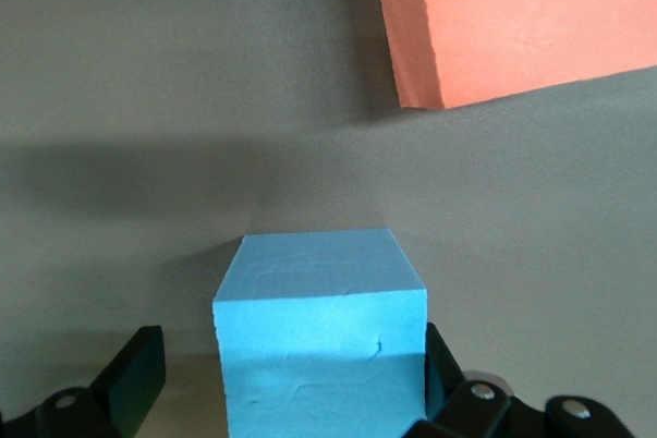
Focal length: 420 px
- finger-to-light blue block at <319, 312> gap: 1.9 inches
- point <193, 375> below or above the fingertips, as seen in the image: Below
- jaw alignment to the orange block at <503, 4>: Right: 2.3 inches and up: 4.3 inches
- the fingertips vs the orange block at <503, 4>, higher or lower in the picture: Lower
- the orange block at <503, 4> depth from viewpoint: 4.2 inches
